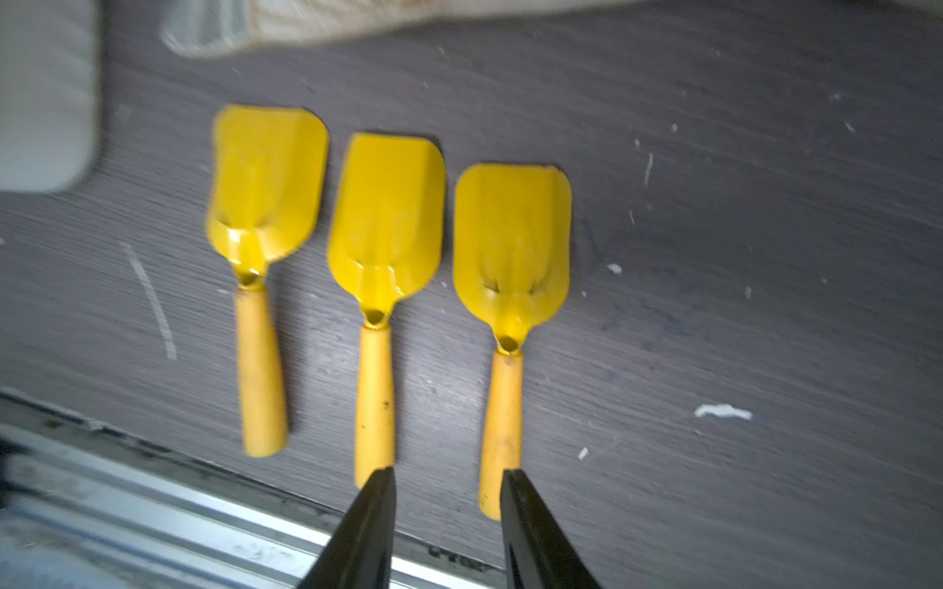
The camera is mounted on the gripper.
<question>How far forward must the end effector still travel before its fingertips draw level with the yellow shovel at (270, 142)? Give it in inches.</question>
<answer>5.6 inches.</answer>
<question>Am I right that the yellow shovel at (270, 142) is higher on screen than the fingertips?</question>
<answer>Yes.</answer>
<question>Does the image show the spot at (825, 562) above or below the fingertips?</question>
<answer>Below.</answer>
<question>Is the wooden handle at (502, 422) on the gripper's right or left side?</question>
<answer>Right.</answer>
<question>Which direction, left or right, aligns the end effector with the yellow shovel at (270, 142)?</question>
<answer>Left.</answer>
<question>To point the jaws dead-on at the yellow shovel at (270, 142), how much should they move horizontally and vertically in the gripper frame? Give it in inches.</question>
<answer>4.3 inches to the left / 3.0 inches up.</answer>
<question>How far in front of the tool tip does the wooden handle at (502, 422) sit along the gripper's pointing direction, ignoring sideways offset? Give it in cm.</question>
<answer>7.4 centimeters.</answer>
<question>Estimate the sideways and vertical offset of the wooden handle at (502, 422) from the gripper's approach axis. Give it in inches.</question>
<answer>0.9 inches to the right / 2.1 inches down.</answer>
